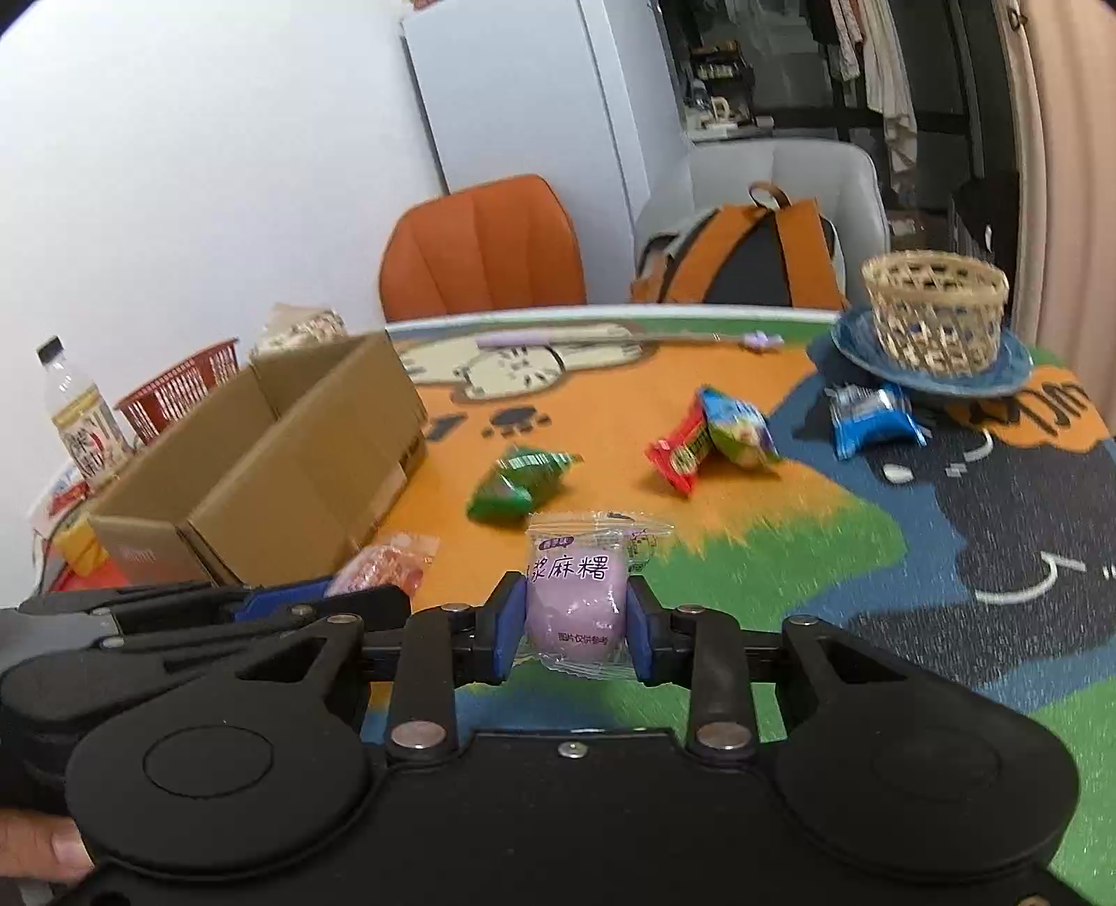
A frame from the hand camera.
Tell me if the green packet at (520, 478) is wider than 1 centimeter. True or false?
True
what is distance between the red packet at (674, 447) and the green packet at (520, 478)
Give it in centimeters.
Roughly 8.6 centimeters
